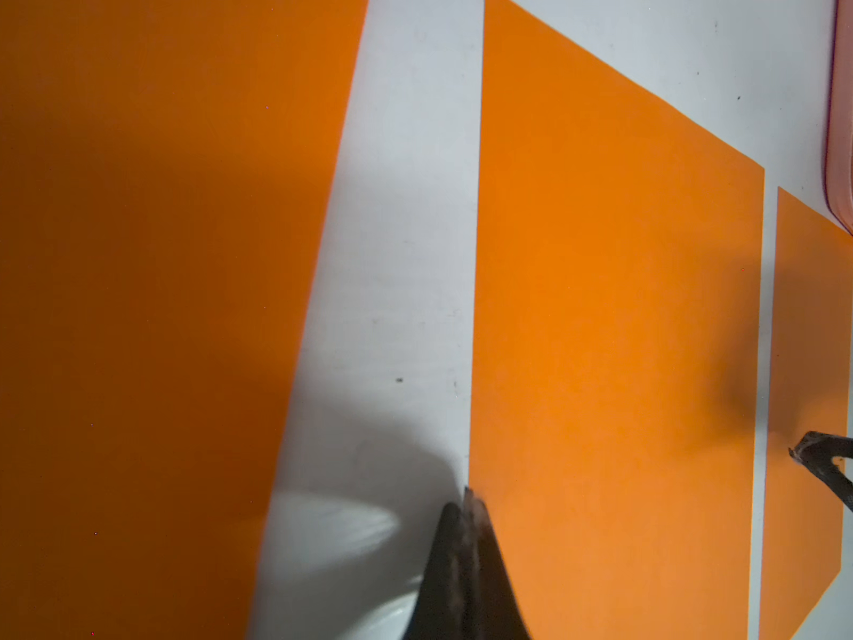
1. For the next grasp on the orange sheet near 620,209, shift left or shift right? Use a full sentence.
For alignment with the orange sheet near 620,209, the direction of travel is right.
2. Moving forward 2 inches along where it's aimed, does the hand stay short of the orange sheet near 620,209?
Yes
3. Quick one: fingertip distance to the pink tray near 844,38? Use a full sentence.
Measured from the fingertips, the pink tray near 844,38 is 17.0 inches away.
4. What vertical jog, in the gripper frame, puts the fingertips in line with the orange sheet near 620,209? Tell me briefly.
Go 2.4 inches up.
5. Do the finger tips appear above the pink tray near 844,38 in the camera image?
No.
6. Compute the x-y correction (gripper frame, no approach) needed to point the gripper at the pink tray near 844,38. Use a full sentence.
It's 11.8 inches right and 5.5 inches up in the gripper's frame.
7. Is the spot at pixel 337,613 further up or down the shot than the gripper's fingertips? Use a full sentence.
In the shot, the spot at pixel 337,613 appears further down.
